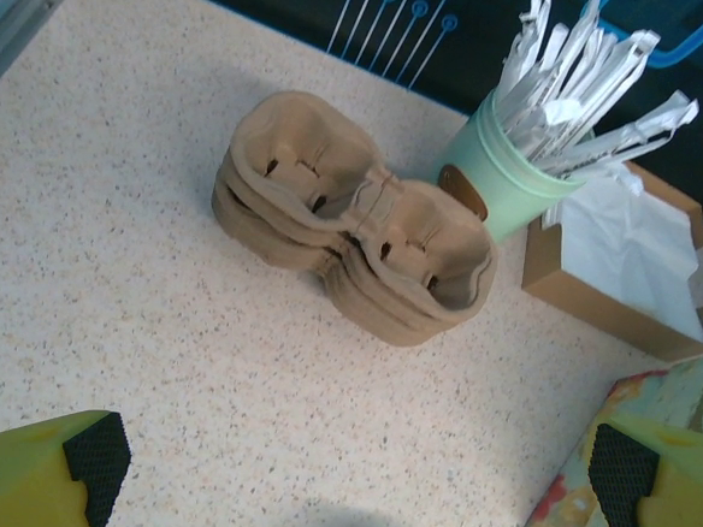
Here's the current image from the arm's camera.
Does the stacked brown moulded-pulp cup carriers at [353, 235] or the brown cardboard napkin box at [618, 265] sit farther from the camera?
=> brown cardboard napkin box
